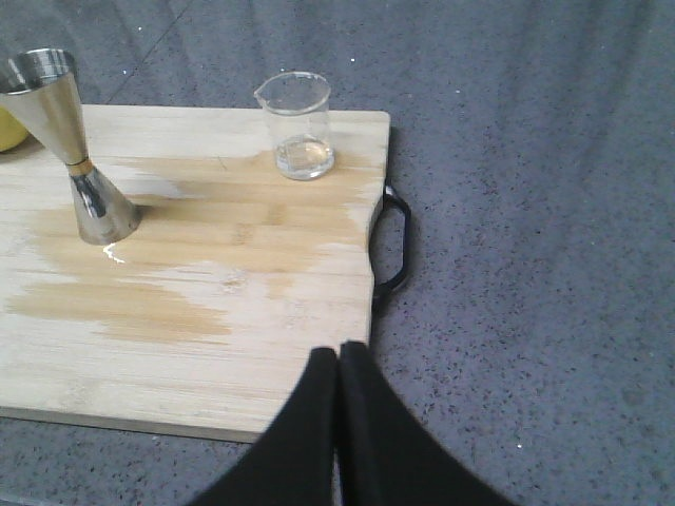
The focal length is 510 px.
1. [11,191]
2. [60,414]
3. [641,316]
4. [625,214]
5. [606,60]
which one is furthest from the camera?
[606,60]

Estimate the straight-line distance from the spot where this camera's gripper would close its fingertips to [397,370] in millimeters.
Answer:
173

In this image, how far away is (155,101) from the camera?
0.49 metres

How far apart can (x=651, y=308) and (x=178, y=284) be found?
28.0cm

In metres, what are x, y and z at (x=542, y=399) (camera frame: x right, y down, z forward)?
(0.103, 0.080, 0.267)

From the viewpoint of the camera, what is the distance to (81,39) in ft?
1.95

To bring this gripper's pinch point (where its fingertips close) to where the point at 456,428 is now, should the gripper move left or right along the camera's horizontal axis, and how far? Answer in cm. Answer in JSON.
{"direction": "right", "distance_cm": 5.6}

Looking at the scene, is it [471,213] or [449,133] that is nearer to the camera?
[471,213]

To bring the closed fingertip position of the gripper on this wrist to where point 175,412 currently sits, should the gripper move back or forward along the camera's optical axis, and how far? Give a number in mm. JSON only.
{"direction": "forward", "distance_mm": 142}

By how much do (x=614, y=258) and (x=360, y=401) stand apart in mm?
295

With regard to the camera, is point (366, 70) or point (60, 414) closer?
point (60, 414)

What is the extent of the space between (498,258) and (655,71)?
290 mm

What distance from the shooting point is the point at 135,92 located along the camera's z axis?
20.02 inches

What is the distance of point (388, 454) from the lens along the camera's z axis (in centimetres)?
7.3

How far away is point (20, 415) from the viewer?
0.27 meters

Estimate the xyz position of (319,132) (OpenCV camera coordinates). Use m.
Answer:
(-0.015, -0.075, 0.353)

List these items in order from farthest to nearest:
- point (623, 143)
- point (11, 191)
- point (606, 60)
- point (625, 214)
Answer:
point (606, 60) > point (623, 143) > point (11, 191) > point (625, 214)

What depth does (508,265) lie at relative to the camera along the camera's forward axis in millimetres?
331

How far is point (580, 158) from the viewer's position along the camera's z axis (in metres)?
0.40

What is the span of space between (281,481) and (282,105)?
0.31m

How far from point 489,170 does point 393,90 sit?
0.14 meters

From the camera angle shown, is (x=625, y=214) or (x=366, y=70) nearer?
(x=625, y=214)

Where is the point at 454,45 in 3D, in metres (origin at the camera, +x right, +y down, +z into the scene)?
(0.116, -0.202, 0.534)

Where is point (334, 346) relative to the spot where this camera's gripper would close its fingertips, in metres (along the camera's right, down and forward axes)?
(-0.004, 0.024, 0.161)

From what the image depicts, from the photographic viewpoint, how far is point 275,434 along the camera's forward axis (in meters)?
0.08

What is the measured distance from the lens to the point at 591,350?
28.6cm

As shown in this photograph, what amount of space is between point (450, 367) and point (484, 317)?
0.132 ft
